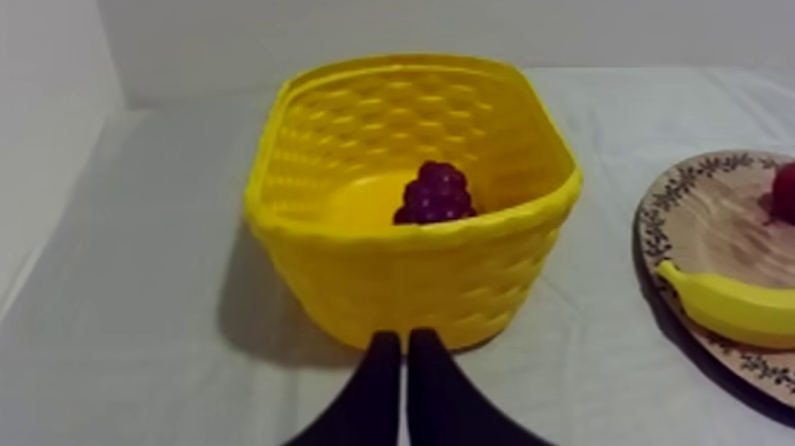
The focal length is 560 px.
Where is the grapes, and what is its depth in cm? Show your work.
Pixel: (434, 192)
Endpoints: (403, 192), (468, 192)
Span in pixels = 468 - 403 = 65 px
Real span ≈ 4.6 cm
Depth = focal length * real span / span in pixels = 560 * 4.6 / 65 = 39.6 cm
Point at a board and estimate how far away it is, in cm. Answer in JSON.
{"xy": [711, 207], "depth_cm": 43.3}
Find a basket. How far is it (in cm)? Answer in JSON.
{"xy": [411, 271], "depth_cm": 28.5}
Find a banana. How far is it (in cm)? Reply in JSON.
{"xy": [746, 307], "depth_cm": 29.7}
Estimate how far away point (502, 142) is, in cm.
44.2
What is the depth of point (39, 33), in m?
0.473
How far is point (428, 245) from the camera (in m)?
0.272
